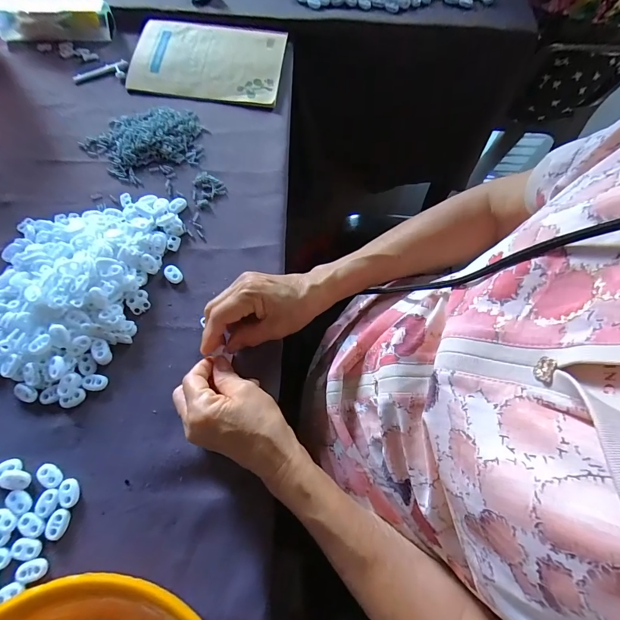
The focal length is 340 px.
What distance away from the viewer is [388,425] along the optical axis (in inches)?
10.28

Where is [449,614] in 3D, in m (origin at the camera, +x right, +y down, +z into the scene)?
(0.096, 0.209, 0.236)

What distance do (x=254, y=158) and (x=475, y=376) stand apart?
1.236 feet

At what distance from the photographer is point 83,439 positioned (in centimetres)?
31.6

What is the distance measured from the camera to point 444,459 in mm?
203

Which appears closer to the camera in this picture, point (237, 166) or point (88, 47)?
point (237, 166)

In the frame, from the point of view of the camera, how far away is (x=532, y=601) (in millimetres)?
158

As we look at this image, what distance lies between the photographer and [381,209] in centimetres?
97.8

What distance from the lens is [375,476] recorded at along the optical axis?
0.28m

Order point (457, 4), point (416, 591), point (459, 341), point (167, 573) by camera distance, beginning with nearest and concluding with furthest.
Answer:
point (459, 341)
point (416, 591)
point (167, 573)
point (457, 4)

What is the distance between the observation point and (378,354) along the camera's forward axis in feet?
0.94

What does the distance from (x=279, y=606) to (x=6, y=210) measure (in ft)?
2.12

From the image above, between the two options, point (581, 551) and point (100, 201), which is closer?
point (581, 551)

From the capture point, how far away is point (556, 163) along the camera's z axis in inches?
10.59

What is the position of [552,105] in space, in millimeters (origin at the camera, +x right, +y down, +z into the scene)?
(530, -448, 735)

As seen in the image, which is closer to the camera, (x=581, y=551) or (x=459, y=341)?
(x=581, y=551)

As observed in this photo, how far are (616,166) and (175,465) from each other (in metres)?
0.39

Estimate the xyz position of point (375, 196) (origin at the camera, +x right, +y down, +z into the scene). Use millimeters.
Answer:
(186, -321, 958)

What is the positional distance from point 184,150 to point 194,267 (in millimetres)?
172

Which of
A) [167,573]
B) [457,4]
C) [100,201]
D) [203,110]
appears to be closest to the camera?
[167,573]

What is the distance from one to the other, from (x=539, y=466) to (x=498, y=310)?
88mm

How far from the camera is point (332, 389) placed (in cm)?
29.4

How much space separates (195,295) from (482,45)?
59.0cm
